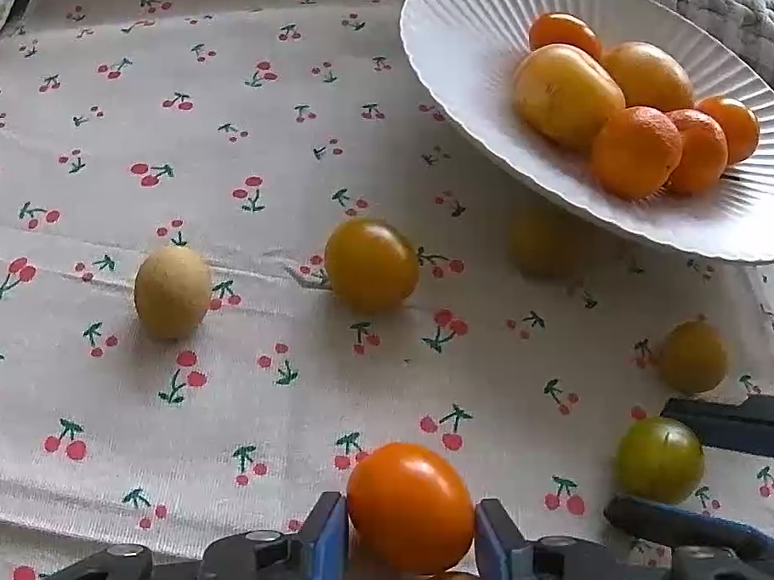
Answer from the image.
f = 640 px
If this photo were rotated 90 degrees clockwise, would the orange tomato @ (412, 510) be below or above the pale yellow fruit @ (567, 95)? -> above
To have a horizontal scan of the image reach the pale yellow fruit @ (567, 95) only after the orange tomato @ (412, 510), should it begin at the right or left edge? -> left
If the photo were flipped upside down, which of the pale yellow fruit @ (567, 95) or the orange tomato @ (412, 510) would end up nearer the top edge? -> the orange tomato
